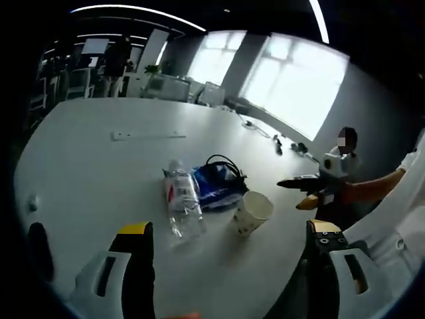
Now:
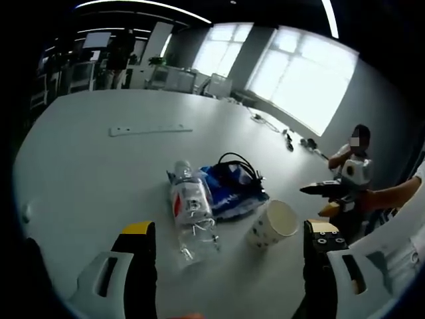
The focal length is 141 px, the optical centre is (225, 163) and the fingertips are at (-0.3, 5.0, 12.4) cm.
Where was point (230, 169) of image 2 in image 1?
[217, 168]
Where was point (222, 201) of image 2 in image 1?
[209, 194]
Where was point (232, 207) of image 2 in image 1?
[217, 199]
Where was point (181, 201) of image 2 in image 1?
[174, 190]
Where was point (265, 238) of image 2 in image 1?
[243, 223]
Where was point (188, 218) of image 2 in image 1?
[179, 205]
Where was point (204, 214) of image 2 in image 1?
[192, 202]
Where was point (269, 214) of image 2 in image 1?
[245, 201]
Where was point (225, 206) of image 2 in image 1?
[211, 198]
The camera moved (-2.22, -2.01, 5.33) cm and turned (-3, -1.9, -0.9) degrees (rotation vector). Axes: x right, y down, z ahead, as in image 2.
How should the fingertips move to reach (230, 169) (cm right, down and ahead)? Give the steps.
In image 1: (217, 168)
Lens distortion: small
Without the rotation = (217, 168) rotated by (3, 1.9, 0.9) degrees = (222, 161)
Shift in x = 222 - 230 = -8 px, too small to triangulate
Depth ≈ 31.7 cm
Right of the camera ≈ 1.1 cm
Down from the camera ≈ 1.2 cm
From the fingertips = (right, down, depth) - fingertips = (1.1, 1.2, 31.7) - (-0.3, 5.0, 12.4) = (1.4, -3.8, 19.3) cm
If I closed now, would that point be between the fingertips? no
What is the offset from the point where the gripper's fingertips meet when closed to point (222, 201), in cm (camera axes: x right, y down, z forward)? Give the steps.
In image 1: (209, 194)
Lens distortion: small
Without the rotation = (209, 194) rotated by (3, 1.9, 0.9) degrees = (213, 186)
Shift in y = 186 - 201 = -15 px
Pixels from centre = 186 - 163 = 23 px
Depth = (focal length × move down - pixels from centre × move ahead) / shift = (141 × (-2.01) - 23 × 5.33) / (-15) = (-283.41 - 122.59) / (-15) = -406 / (-15) = 27.1 cm
Right of the camera = (x - centre x) × depth / focal length = (222 - 225) × 27.1 / 141 = -0.6 cm
Down from the camera = (y - centre y) × depth / focal length = (201 - 163) × 27.1 / 141 = 7.3 cm
From the fingertips = (right, down, depth) - fingertips = (-0.6, 7.3, 27.1) - (-0.3, 5.0, 12.4) = (-0.3, 2.3, 14.7) cm
If I closed now, would that point be between the fingertips? no
